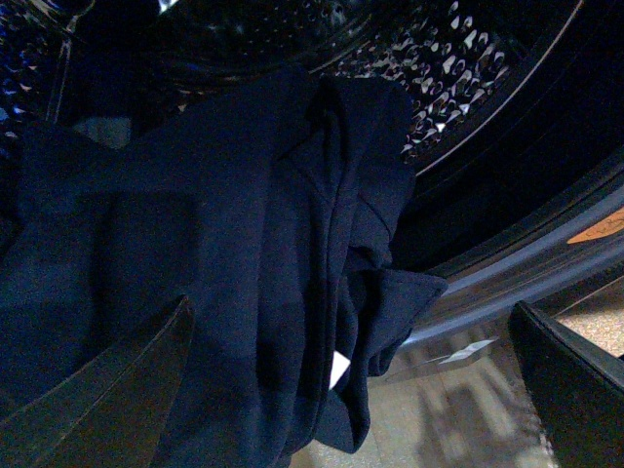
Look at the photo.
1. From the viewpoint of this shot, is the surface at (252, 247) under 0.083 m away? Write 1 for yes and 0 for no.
0
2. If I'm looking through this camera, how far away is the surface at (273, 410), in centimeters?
18.9 cm
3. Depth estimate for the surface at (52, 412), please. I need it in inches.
2.5 in
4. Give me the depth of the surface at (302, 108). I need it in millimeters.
232 mm
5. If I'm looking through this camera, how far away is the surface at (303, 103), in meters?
0.233 m
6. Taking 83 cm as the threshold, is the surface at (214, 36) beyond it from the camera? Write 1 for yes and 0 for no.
0
